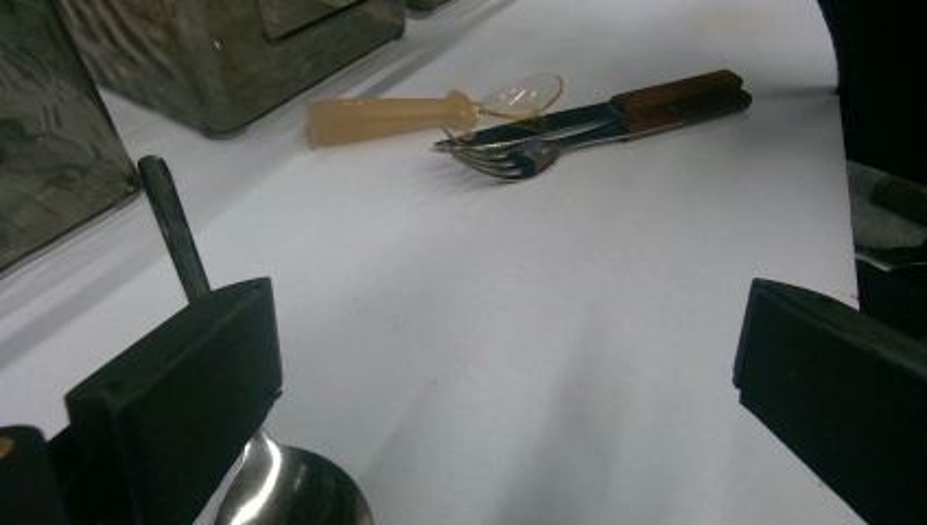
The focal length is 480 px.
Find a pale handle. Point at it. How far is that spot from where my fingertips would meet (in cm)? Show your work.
Where the fingertips would meet: at (507, 289), depth ≈ 11.2 cm
Pale handle: at (346, 119), depth ≈ 20.8 cm
Ahead = object depth − fingertip depth = 20.8 − 11.2 = 9.6 cm
Right of the fingertips ≈ -6.1 cm
Down from the fingertips ≈ -6.9 cm
Distance = √(ahead² + right² + down²) = √(9.6² + (-6.1)² + (-6.9)²) = 13.3 cm
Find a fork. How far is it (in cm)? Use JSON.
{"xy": [517, 162], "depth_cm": 21.5}
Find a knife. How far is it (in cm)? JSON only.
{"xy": [720, 82], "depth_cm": 27.6}
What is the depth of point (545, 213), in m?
0.199
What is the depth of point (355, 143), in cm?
21.7
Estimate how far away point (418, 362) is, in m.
0.147
